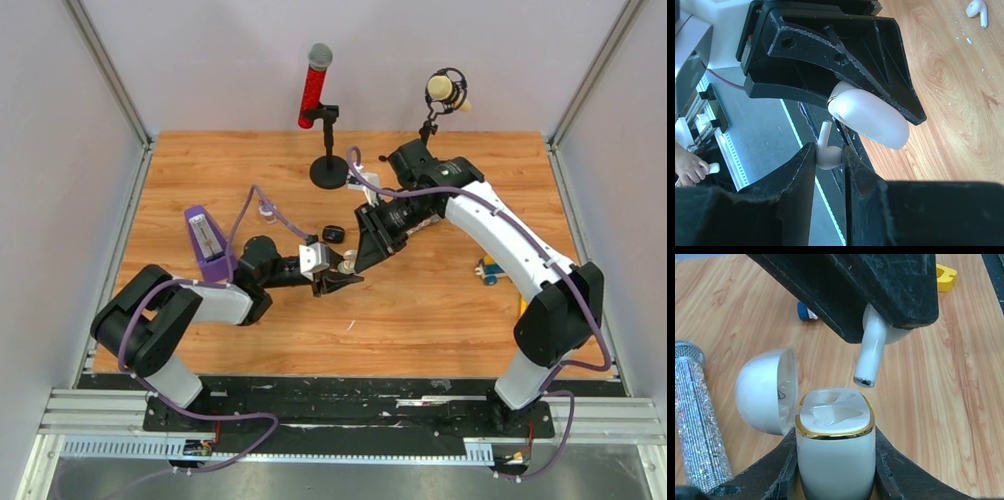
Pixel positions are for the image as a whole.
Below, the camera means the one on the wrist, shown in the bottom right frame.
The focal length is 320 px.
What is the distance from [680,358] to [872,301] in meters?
0.355

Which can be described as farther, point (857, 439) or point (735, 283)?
point (735, 283)

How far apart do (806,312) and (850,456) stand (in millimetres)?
387

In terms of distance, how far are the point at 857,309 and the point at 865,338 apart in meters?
0.018

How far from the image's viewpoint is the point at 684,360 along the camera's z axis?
1.227 feet

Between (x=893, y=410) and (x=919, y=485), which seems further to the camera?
(x=893, y=410)

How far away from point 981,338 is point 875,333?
348 mm

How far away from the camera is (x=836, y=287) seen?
9.5cm

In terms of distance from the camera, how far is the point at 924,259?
0.260 ft

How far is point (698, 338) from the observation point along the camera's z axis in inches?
18.68

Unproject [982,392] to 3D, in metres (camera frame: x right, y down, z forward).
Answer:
(0.150, 0.016, 0.333)

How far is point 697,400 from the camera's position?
332 mm

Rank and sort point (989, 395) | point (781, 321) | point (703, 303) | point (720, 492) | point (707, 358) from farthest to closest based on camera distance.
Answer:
1. point (703, 303)
2. point (781, 321)
3. point (707, 358)
4. point (989, 395)
5. point (720, 492)

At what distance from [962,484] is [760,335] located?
32.3cm

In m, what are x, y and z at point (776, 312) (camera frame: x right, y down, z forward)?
(-0.096, -0.099, 0.493)

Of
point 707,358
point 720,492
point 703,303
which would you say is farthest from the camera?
point 703,303

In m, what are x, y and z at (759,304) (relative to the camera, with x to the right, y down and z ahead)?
(-0.127, -0.114, 0.513)

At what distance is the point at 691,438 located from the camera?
0.979 ft

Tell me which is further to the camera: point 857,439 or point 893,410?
point 893,410

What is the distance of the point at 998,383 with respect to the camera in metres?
0.338

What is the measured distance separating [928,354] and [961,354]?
0.124 feet

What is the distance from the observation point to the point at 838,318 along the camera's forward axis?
95mm

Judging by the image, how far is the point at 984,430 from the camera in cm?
30.2
